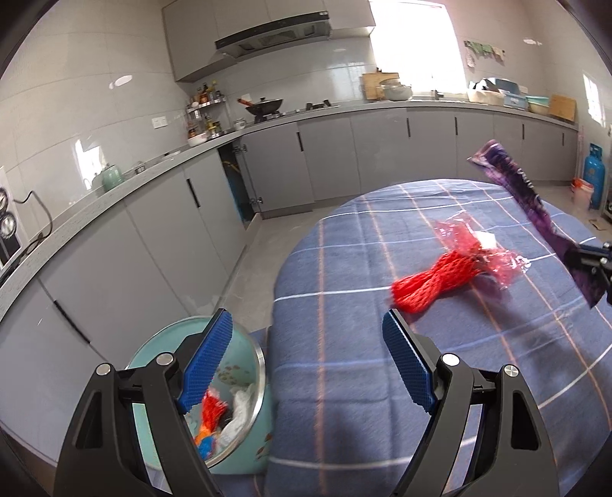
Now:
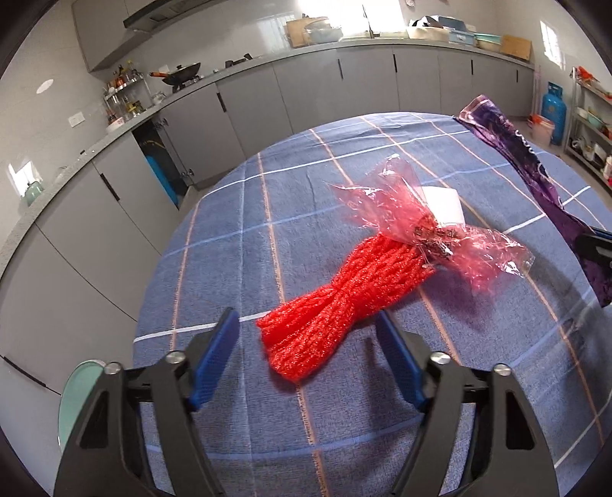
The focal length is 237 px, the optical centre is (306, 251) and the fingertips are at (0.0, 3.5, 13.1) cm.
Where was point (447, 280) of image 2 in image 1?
[486, 281]
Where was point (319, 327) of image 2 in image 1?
[427, 287]
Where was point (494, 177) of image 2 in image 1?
[521, 231]
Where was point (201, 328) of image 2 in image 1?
[343, 292]
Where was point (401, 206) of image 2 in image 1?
[465, 237]
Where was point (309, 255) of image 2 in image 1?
[409, 262]
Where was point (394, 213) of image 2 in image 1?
[461, 240]
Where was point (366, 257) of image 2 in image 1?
[446, 260]
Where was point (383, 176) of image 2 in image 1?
[454, 221]
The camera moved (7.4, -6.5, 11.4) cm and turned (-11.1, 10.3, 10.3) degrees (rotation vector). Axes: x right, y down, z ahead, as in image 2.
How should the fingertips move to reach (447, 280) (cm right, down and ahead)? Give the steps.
Match in image 1: (486, 281)
Lens distortion: significant, but it mostly cancels in the depth
Corrected for the turn = (486, 281) rotated by (11.1, -10.3, -10.3) degrees = (426, 208)
Shift in y = 208 − 280 = -72 px
Pixels from centre = 208 − 251 = -43 px
Depth = (focal length × move down − pixels from centre × move ahead) / shift = (237 × (-6.5) − (-43) × 11.4) / (-72) = (-1540.5 − (-490.2)) / (-72) = -1050.3 / (-72) = 14.6 cm
Right of the camera ≈ 10.0 cm
Down from the camera ≈ 2.1 cm
Offset = (right, down, depth) − fingertips = (10.0, 2.1, 14.6) − (0.0, 3.5, 13.1) = (10.0, -1.4, 1.5) cm
Between the fingers? no
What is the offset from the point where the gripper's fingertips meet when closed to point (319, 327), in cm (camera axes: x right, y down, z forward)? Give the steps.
Match in image 1: (427, 287)
Lens distortion: significant, but it mostly cancels in the depth
Corrected for the turn = (427, 287) rotated by (11.1, -10.3, -10.3) degrees = (377, 223)
Shift in y = 223 − 327 = -104 px
Pixels from centre = 223 − 251 = -28 px
Depth = (focal length × move down − pixels from centre × move ahead) / shift = (237 × (-6.5) − (-28) × 11.4) / (-104) = (-1540.5 − (-319.2)) / (-104) = -1221.3 / (-104) = 11.7 cm
Right of the camera ≈ 0.7 cm
Down from the camera ≈ 3.9 cm
Offset = (right, down, depth) − fingertips = (0.7, 3.9, 11.7) − (0.0, 3.5, 13.1) = (0.7, 0.4, -1.4) cm
Between the fingers? yes
